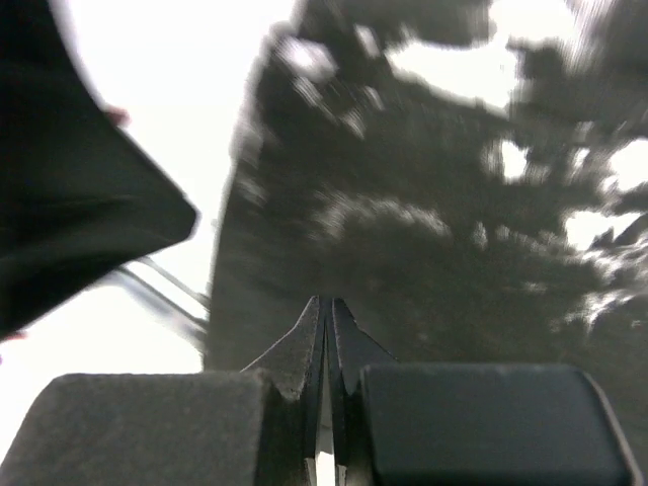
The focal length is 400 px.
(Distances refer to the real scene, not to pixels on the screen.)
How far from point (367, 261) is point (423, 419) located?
16.5 centimetres

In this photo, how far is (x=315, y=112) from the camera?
17.6cm

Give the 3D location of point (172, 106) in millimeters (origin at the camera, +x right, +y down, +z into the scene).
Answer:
(-78, -70, 199)

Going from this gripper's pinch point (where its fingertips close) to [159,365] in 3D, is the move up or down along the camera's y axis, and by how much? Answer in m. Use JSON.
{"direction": "down", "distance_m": 0.055}

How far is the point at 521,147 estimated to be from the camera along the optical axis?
0.516ft

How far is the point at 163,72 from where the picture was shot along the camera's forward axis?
7.63 inches

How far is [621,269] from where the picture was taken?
166 mm

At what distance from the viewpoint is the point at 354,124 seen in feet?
0.569

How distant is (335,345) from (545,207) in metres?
0.118

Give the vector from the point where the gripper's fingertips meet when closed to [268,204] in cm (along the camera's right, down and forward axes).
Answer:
(-2.8, -4.4, 5.1)

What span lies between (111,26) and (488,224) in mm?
200

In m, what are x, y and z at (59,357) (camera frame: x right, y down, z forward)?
(-0.185, 0.077, 0.270)

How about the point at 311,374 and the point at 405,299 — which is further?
the point at 405,299

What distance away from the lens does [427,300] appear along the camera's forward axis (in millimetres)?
194

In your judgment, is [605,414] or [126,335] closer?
[605,414]

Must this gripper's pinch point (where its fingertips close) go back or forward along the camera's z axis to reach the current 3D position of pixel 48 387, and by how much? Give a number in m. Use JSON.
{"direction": "back", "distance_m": 0.114}

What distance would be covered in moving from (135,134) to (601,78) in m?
0.211

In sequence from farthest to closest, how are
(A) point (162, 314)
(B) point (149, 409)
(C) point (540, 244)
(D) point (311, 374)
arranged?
(A) point (162, 314) > (C) point (540, 244) > (D) point (311, 374) > (B) point (149, 409)

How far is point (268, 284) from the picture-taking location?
0.216 m

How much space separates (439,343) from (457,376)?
17.5 centimetres

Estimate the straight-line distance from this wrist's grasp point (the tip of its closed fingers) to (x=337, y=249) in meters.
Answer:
0.055

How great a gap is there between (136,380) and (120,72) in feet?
0.688

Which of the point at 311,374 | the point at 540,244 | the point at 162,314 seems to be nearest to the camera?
the point at 311,374

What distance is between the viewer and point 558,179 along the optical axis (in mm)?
159

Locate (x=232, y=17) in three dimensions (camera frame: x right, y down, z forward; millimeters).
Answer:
(-44, -103, 178)

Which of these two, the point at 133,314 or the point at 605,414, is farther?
the point at 133,314

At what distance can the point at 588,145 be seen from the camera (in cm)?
15.1
